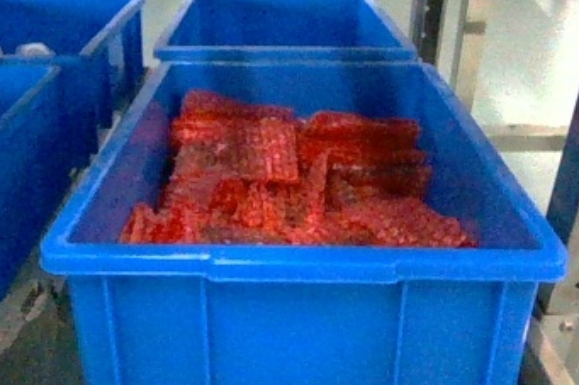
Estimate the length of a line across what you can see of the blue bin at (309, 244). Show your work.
Physical size ≈ 34.5 cm
Endpoints: (44, 244), (561, 244)
Apparent size = 561 - 44 = 517 px
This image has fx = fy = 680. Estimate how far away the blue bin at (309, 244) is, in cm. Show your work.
Depth = focal length × physical size / apparent size = 680 × 34.5 / 517 = 45.4 cm
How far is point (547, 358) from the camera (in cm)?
57.0
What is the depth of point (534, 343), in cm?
59.1
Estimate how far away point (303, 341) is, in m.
0.471
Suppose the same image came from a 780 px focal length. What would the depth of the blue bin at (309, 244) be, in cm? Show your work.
Depth = focal length × physical size / apparent size = 780 × 34.5 / 517 = 52.1 cm
